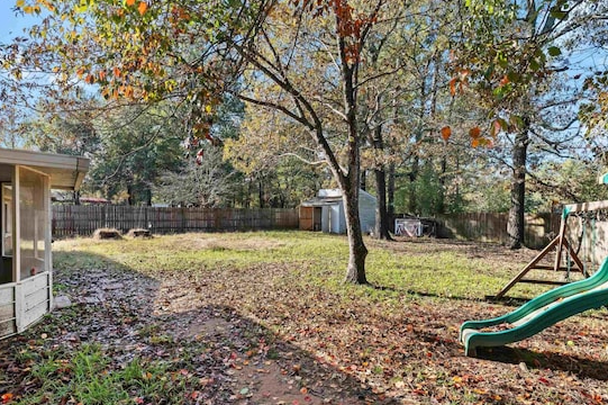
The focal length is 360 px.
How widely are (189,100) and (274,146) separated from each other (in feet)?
26.4

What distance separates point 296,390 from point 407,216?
1860 cm

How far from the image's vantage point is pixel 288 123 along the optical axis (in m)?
10.9

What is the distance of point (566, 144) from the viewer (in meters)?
12.3

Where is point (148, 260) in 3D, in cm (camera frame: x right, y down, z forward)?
(-449, 168, 1013)

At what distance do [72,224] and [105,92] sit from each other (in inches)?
650

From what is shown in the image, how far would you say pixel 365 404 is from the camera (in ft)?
9.54

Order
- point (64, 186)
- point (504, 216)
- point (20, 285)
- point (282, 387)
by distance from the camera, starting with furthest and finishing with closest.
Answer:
point (504, 216)
point (64, 186)
point (20, 285)
point (282, 387)

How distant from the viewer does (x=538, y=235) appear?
49.8 ft

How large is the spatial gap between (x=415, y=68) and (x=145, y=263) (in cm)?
850

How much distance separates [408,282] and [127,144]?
20.7 metres

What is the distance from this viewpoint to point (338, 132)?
534 inches

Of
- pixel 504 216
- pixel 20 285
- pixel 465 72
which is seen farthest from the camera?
pixel 504 216

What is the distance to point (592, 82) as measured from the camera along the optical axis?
15.6 ft

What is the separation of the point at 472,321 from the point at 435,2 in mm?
6906

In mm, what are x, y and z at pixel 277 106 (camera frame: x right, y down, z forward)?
(-489, -1717, 6446)

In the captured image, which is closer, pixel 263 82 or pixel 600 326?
pixel 600 326

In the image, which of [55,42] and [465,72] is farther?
[55,42]

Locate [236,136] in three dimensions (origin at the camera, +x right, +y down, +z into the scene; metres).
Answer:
(-4.49, -4.33, 23.68)

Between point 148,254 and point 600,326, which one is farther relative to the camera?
point 148,254

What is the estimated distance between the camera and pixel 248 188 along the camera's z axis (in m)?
27.6

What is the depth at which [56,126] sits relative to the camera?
14.0 m

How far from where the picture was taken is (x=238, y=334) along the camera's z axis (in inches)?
179
